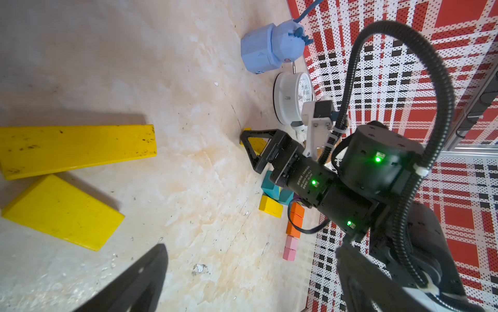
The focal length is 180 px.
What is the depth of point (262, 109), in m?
0.36
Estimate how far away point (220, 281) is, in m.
0.29
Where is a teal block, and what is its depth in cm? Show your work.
Location: (272, 191)
Edge pixels: (265, 175), (275, 200)
Apparent size = sqrt((275 - 265)**2 + (200 - 175)**2) = 27 px
Actual size ~ 5.6 cm
Depth = focal length * actual size / apparent size = 180 * 5.6 / 27 = 37.3 cm
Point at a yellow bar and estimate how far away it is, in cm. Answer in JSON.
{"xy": [83, 151], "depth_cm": 13.1}
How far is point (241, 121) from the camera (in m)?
0.31
